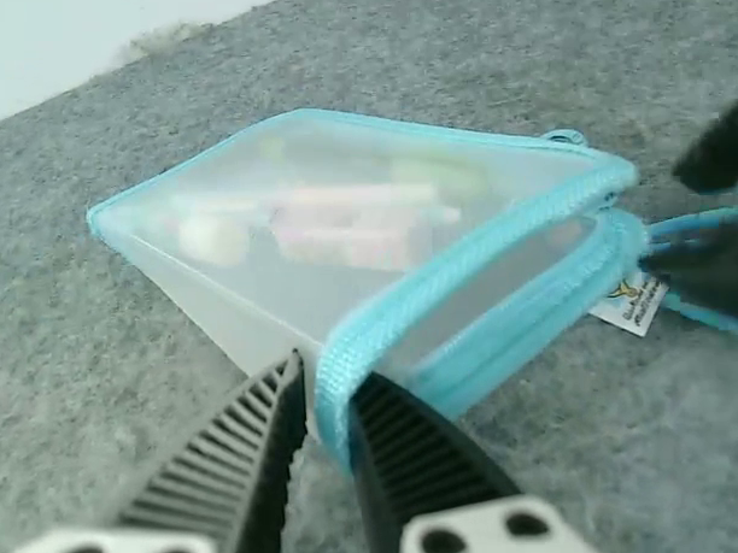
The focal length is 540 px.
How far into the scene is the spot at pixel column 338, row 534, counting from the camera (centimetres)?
16.4 centimetres
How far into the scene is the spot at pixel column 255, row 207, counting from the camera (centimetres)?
22.0 centimetres
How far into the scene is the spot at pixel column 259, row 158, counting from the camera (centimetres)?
25.0 centimetres
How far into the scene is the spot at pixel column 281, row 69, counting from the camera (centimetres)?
32.5 centimetres
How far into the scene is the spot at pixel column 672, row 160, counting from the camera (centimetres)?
21.1 centimetres
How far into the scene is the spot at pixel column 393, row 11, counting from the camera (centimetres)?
33.2 centimetres
